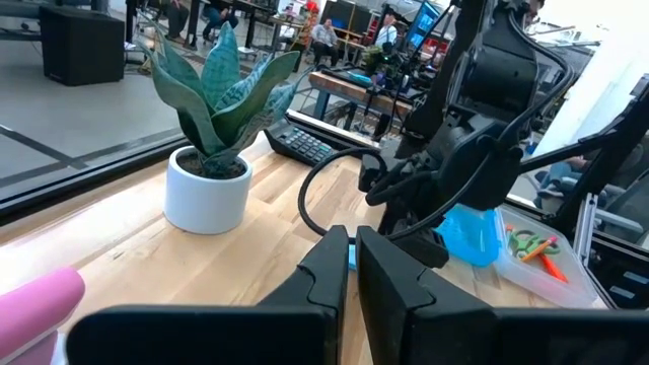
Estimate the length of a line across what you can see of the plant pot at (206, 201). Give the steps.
True size ~ 9.3 cm
Edge pixels: (166, 184), (246, 200)
Size in pixels = sqrt((246 - 166)**2 + (200 - 184)**2) = 82 px
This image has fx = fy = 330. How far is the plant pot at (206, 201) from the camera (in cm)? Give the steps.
Depth = focal length * true size / size in pixels = 330 * 9.3 / 82 = 37.4 cm
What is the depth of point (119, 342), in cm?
3.5
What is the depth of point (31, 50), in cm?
319.3
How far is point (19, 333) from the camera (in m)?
0.174
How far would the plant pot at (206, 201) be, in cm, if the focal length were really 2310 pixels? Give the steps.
Depth = focal length * true size / size in pixels = 2310 * 9.3 / 82 = 262.0 cm
